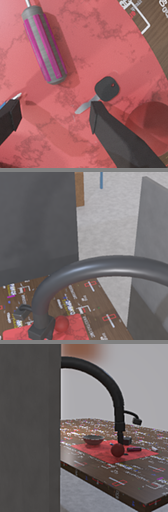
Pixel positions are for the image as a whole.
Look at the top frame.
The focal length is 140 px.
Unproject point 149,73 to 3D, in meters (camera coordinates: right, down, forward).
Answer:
(0.071, -0.011, 0.136)

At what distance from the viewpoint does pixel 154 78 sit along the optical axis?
13.9 cm

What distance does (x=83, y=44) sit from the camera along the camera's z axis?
12.0 cm

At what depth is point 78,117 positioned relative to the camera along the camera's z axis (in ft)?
0.457

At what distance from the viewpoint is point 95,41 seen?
4.75 inches

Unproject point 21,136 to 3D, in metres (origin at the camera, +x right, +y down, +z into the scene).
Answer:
(-0.070, 0.062, 0.139)

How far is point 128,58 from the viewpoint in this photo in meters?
0.129

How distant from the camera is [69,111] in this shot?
0.136 meters

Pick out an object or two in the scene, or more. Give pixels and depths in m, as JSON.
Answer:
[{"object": "key", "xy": [101, 92], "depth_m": 0.132}, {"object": "ball", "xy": [154, 126], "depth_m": 0.098}, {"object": "screwdriver", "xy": [43, 42], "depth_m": 0.097}]

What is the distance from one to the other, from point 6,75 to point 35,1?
0.252 ft

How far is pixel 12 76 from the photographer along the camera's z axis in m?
0.119

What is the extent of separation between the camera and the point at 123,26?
0.393 ft
